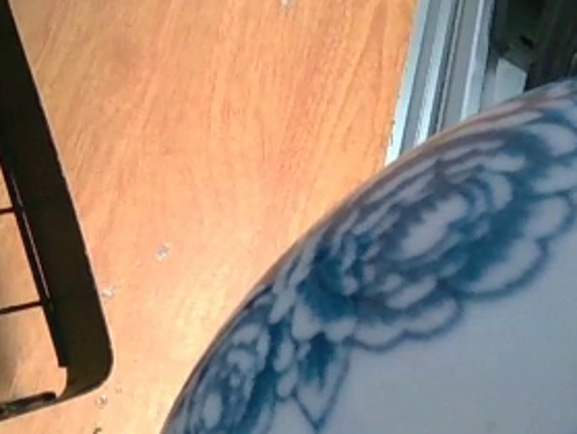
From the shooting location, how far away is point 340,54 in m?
0.422

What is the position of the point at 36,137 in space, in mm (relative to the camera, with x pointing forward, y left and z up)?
(255, 82, 26)

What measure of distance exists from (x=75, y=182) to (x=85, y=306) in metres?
0.087

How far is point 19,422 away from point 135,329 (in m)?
0.059

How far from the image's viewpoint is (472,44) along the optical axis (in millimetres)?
476

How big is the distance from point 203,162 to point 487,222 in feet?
1.016

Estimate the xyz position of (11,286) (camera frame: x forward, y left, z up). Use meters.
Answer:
(0.299, 0.106, -0.027)

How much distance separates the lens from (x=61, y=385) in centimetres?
29.9

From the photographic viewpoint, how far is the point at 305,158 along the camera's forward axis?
391mm

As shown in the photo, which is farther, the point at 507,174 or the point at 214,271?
the point at 214,271

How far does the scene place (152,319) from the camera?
32.7 centimetres

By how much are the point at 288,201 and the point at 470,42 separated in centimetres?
16.8

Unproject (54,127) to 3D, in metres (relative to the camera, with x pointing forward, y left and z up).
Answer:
(0.327, 0.097, 0.037)

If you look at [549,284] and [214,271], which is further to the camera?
[214,271]

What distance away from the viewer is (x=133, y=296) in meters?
0.325

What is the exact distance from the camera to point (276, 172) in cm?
38.0

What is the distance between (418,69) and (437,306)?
1.340 feet

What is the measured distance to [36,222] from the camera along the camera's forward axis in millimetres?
272

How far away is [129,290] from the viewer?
32.5cm

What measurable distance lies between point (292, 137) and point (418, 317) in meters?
0.339
